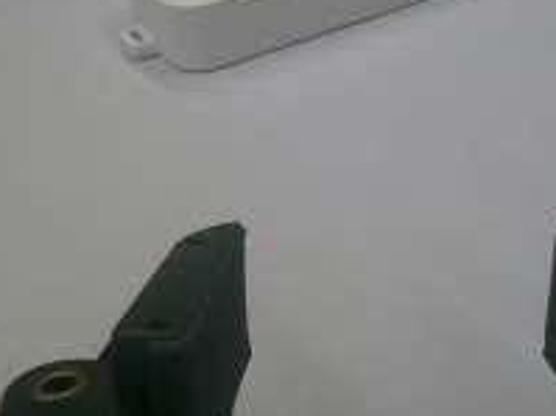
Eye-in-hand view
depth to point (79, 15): 31.7 cm.
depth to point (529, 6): 31.5 cm.
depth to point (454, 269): 19.2 cm.
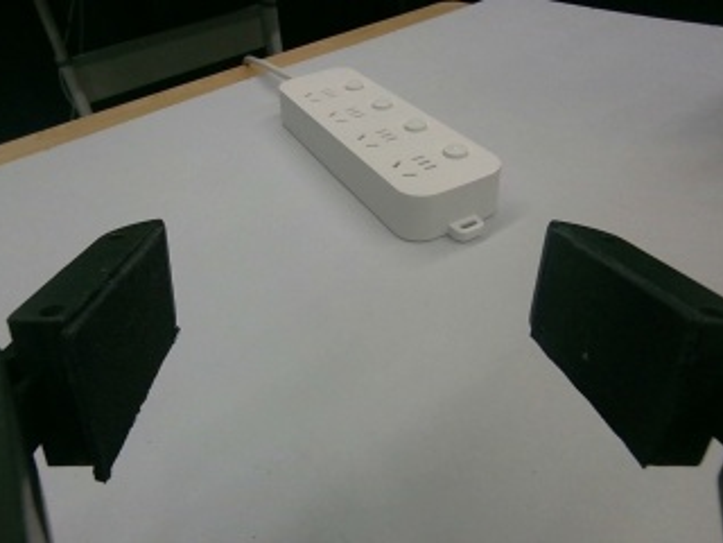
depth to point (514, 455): 19.0 cm.
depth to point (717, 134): 36.8 cm.
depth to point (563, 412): 20.3 cm.
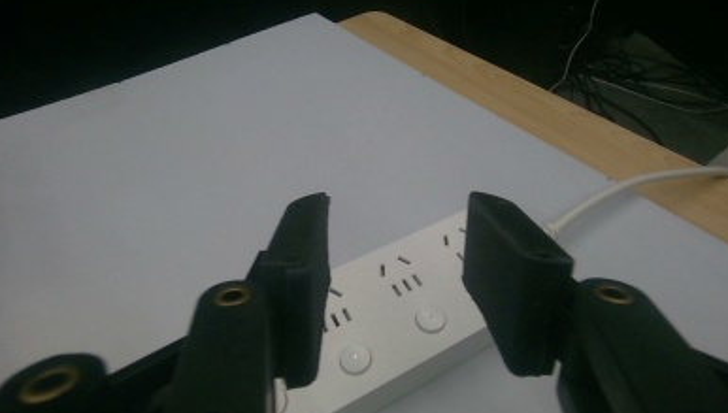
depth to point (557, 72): 169.0 cm.
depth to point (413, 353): 19.4 cm.
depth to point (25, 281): 25.7 cm.
